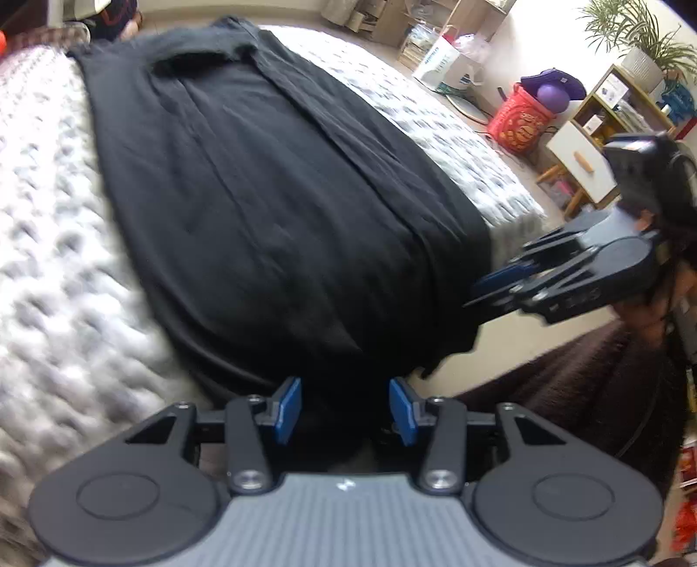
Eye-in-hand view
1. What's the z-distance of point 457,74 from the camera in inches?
53 inches
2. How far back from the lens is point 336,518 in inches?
2 inches
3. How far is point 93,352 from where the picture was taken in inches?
5 inches
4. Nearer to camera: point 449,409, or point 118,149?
Point 449,409
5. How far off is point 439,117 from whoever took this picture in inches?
14 inches
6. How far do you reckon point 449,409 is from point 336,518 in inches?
2 inches
